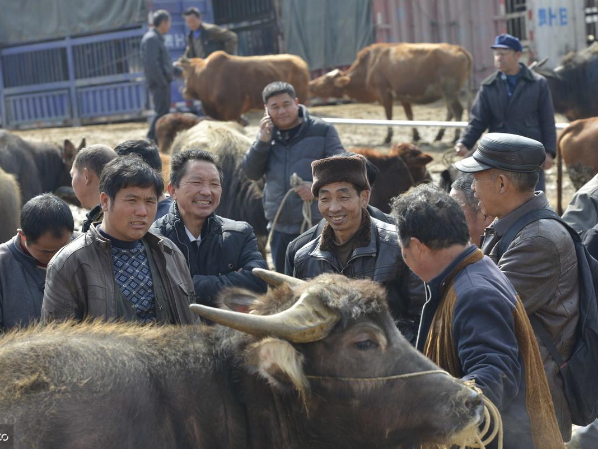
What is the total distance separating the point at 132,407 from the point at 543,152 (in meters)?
2.35

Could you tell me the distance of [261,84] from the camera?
54.5ft

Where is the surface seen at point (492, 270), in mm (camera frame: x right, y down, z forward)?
(824, 196, 3453)

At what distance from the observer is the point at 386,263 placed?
4.40 meters

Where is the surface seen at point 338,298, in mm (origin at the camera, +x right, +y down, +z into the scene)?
(166, 311, 3400)

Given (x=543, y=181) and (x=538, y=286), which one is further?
(x=543, y=181)

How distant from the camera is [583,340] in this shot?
3.89 m

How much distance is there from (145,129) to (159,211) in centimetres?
1310

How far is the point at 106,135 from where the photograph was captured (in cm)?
1798

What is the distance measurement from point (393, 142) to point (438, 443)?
12.9 metres

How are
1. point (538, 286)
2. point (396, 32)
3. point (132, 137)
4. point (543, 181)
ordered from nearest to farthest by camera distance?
1. point (538, 286)
2. point (543, 181)
3. point (132, 137)
4. point (396, 32)

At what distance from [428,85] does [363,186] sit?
42.0ft

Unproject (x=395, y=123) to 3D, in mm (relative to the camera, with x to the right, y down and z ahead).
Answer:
(1445, -1525, 12181)

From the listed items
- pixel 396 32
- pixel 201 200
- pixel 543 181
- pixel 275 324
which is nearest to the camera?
pixel 275 324

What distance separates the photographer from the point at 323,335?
3.33 metres

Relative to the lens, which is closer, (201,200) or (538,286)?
(538,286)

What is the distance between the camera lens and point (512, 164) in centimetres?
402

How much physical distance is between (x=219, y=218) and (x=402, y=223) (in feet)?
6.57

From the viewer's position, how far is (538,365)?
3482 millimetres

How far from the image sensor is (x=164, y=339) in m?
3.54

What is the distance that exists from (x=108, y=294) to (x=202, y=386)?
85 cm

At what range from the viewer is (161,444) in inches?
127

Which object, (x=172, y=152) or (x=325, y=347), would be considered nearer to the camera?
(x=325, y=347)
